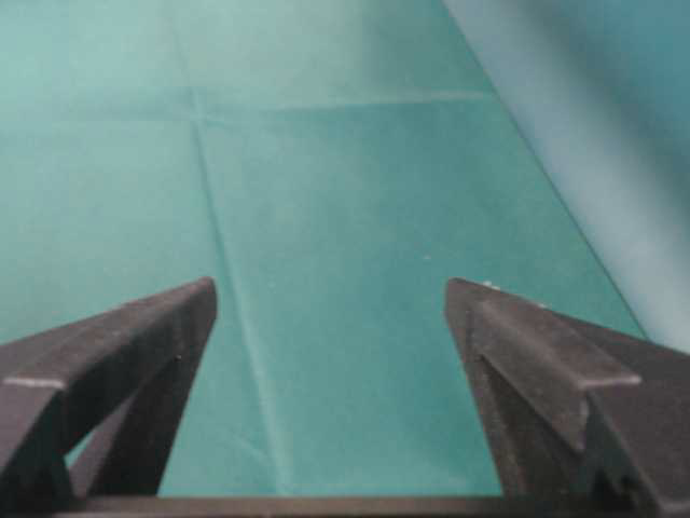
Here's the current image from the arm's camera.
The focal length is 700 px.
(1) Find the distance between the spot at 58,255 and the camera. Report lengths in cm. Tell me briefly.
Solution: About 35.3 centimeters.
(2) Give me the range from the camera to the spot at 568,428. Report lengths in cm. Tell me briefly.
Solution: About 9.6 centimeters from the camera.
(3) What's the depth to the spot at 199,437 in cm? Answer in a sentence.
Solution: I'd say 30.5 centimeters.
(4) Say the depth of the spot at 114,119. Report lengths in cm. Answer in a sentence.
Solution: The depth is 42.4 centimeters.
